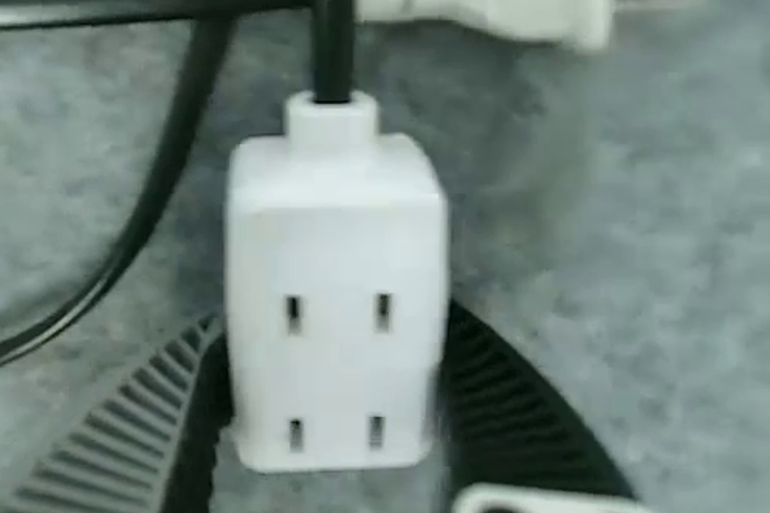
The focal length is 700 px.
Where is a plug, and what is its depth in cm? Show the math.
Location: (336, 216)
Endpoints: (226, 282), (448, 282)
Size in pixels = 448 − 226 = 222 px
Physical size ≈ 3.0 cm
Depth = focal length × physical size ÷ size in pixels = 700 × 3.0 ÷ 222 = 9.5 cm
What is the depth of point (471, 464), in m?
0.09
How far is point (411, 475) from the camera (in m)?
0.13
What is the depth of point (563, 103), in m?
0.11
